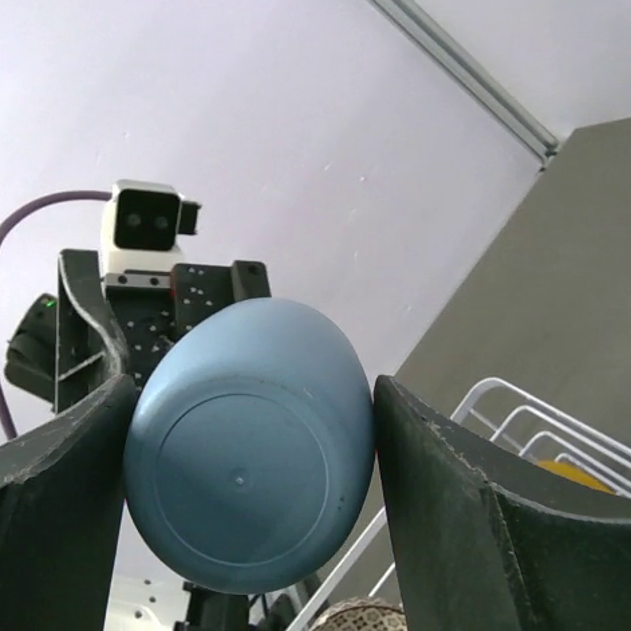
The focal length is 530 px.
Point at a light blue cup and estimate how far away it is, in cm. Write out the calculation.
Pixel: (249, 453)
Edges: (126, 446), (373, 446)
Size in the image = 373 − 126 = 247 px
True size ≈ 5.4 cm
Depth = focal length × true size / size in the image = 530 × 5.4 / 247 = 11.6 cm
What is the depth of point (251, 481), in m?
0.111
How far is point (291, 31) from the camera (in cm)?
74.4
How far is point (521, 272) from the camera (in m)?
0.663
